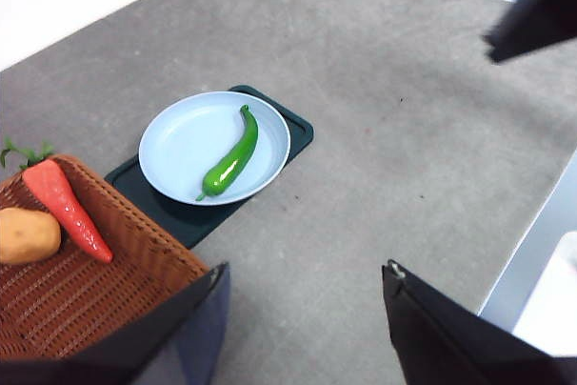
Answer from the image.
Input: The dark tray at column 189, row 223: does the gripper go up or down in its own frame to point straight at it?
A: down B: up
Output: A: down
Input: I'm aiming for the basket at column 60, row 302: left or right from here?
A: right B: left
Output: B: left
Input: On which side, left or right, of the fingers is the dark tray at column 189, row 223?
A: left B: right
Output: A: left
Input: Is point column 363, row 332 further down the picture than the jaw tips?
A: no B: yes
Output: B: yes
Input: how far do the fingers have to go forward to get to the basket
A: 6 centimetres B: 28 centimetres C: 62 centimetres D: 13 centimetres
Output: B: 28 centimetres
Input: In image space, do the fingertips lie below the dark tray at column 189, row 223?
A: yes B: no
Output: A: yes
